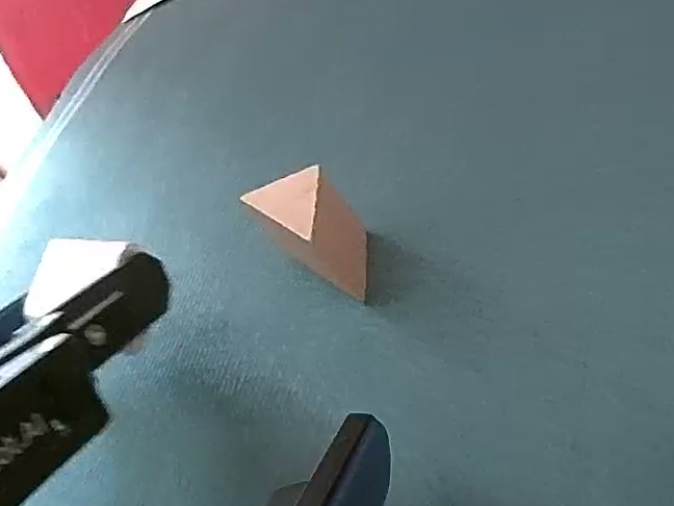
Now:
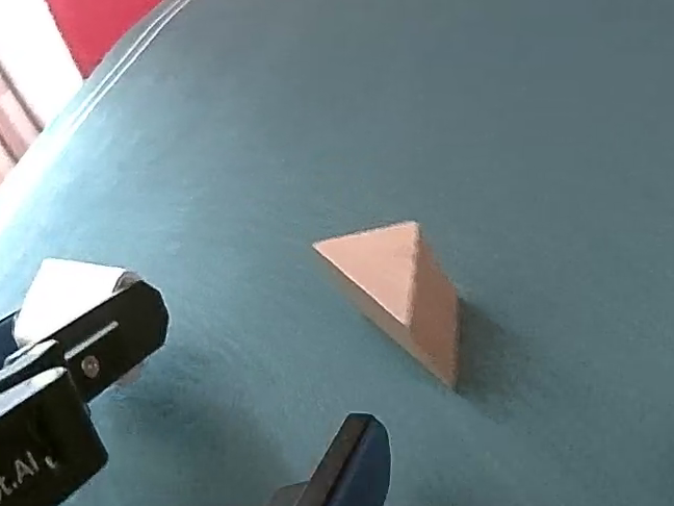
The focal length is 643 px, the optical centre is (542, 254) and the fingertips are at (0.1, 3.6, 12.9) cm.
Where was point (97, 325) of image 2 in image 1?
[101, 296]
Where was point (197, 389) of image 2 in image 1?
[176, 358]
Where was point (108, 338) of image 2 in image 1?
[112, 307]
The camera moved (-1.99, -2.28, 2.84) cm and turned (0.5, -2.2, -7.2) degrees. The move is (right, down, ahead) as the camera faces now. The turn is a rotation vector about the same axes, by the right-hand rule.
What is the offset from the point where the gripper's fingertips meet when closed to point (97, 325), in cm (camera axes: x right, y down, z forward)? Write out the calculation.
In image 1: (101, 296)
Lens distortion: too large to triangulate
Depth ≈ 12.6 cm
Right of the camera ≈ -10.7 cm
Down from the camera ≈ 1.7 cm
Offset = (right, down, depth) − fingertips = (-10.7, 1.7, 12.6) − (0.1, 3.6, 12.9) = (-10.8, -1.9, -0.3) cm
If I closed now, would that point be between the fingertips? no
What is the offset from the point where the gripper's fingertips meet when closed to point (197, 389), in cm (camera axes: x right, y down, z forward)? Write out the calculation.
In image 1: (176, 358)
Lens distortion: too large to triangulate
Depth ≈ 16.0 cm
Right of the camera ≈ -9.8 cm
Down from the camera ≈ 3.8 cm
Offset = (right, down, depth) − fingertips = (-9.8, 3.8, 16.0) − (0.1, 3.6, 12.9) = (-9.9, 0.2, 3.1) cm
If I closed now, would that point be between the fingertips? no
